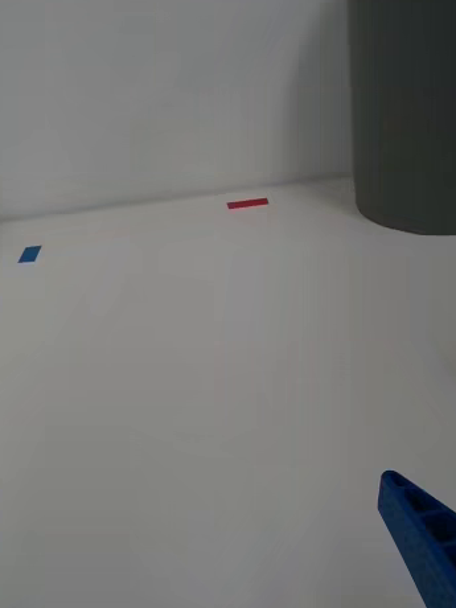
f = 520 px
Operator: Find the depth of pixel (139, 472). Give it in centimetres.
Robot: 28.1 centimetres
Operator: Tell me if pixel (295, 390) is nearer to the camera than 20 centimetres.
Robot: nope
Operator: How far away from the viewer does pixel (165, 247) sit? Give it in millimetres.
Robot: 526 millimetres
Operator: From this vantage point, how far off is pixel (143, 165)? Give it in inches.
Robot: 24.0 inches
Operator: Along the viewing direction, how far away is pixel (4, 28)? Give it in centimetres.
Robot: 52.1 centimetres
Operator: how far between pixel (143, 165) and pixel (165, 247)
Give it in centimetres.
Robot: 13.7 centimetres
